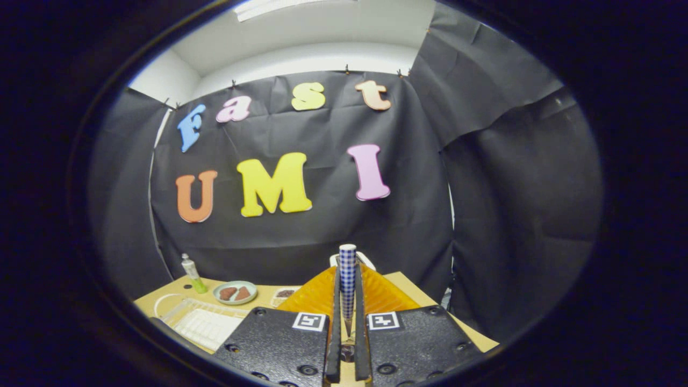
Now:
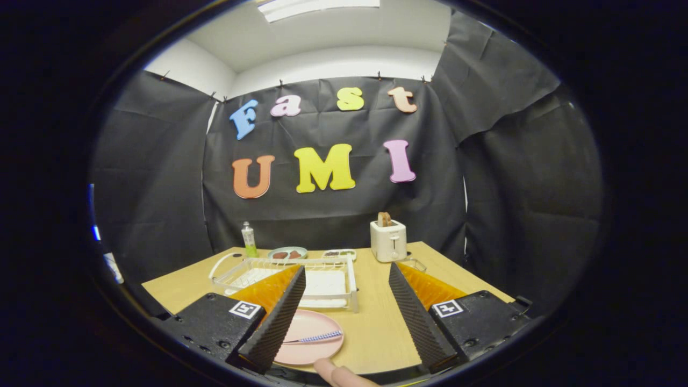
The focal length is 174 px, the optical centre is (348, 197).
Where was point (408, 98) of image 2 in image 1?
[381, 93]
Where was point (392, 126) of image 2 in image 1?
[359, 127]
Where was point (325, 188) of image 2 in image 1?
[275, 211]
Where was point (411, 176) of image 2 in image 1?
[384, 191]
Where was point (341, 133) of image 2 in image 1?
[294, 138]
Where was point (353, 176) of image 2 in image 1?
[309, 194]
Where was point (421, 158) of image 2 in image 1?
[396, 167]
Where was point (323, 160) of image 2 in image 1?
[271, 175]
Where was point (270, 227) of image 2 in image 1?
[218, 256]
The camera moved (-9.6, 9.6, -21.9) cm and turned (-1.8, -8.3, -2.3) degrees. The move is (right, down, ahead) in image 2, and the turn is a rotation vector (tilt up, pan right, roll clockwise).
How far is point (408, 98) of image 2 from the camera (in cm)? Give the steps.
In image 1: (381, 93)
Lens distortion: too large to triangulate
Estimated depth ~ 104.3 cm
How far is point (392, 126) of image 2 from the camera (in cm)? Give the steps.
In image 1: (359, 127)
Lens distortion: too large to triangulate
Estimated depth ~ 104.3 cm
